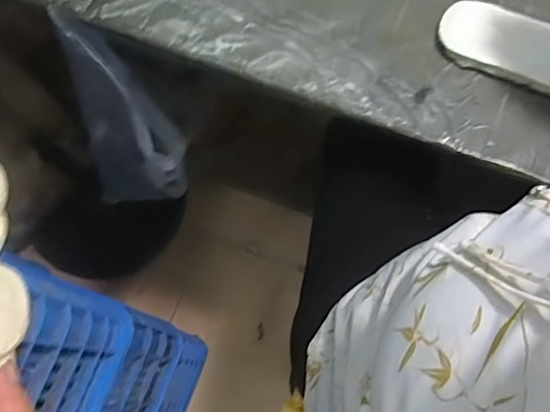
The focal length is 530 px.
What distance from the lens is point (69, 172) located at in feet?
3.723

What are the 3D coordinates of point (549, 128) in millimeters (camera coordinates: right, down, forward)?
(270, -75, 513)

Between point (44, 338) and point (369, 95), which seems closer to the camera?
point (44, 338)

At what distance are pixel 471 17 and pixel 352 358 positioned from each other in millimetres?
357

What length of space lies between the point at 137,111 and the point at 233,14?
15.7cm

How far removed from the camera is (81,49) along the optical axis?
60.5 centimetres

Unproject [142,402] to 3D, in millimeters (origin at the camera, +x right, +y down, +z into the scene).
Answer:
(-215, 320, 850)

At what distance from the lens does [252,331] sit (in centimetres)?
120.2

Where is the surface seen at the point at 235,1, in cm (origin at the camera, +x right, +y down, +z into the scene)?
(-4.0, -21.4, 58.2)

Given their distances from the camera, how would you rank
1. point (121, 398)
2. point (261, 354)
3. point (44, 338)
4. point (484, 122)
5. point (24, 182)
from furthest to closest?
point (261, 354) > point (24, 182) > point (121, 398) > point (484, 122) > point (44, 338)

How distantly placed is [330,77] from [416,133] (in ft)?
0.340

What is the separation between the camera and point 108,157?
859mm

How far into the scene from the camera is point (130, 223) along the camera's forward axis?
4.196ft

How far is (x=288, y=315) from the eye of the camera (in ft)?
4.040

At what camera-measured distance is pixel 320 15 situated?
22.48 inches

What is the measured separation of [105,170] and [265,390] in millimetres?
613

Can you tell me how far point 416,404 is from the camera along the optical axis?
0.776 ft

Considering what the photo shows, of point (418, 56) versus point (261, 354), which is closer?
point (418, 56)

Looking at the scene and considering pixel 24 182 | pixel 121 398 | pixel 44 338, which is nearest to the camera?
pixel 44 338

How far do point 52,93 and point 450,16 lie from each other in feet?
2.501

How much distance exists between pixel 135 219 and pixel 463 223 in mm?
939

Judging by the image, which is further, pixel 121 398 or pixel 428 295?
pixel 121 398

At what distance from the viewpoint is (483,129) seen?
1.688 feet
